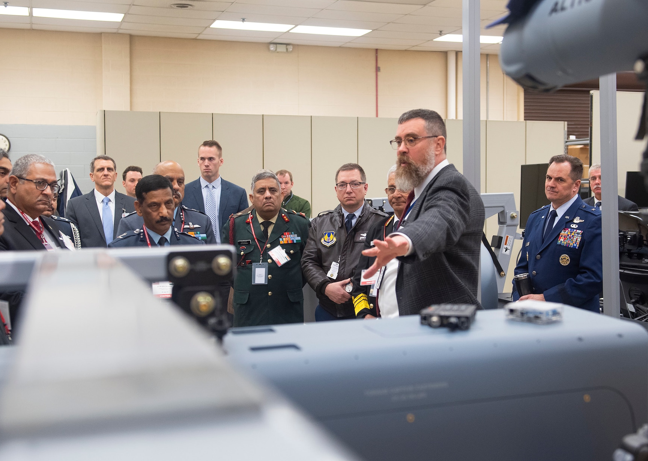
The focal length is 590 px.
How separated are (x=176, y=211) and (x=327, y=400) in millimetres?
2758

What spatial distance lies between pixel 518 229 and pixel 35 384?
7301 millimetres

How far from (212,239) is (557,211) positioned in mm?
1883

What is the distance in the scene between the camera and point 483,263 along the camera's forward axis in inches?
95.5

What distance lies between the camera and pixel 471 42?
1.95m

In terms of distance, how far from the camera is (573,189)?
129 inches

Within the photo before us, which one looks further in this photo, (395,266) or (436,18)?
(436,18)

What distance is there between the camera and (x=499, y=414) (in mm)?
787

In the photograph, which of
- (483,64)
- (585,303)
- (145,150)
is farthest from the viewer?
(483,64)

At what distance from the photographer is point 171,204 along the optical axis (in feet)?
8.65

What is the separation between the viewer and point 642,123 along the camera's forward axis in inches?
30.8

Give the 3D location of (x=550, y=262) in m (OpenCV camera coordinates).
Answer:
(1.18, 0.17, 3.13)

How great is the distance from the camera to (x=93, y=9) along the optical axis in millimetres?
6370

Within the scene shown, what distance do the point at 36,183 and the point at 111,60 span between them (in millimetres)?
5408

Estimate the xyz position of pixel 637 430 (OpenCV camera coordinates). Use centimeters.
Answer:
(45, 29, 88)

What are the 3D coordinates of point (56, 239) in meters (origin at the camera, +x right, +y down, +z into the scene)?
(-1.16, 0.04, 2.56)

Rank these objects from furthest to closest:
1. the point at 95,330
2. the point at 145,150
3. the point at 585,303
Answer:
1. the point at 145,150
2. the point at 585,303
3. the point at 95,330

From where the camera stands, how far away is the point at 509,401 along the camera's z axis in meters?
0.79

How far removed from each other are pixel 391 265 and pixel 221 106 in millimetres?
6644

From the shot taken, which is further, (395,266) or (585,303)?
(585,303)

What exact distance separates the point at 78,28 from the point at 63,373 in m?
7.89

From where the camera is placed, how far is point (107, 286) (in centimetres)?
42

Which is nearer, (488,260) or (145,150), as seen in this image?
(488,260)
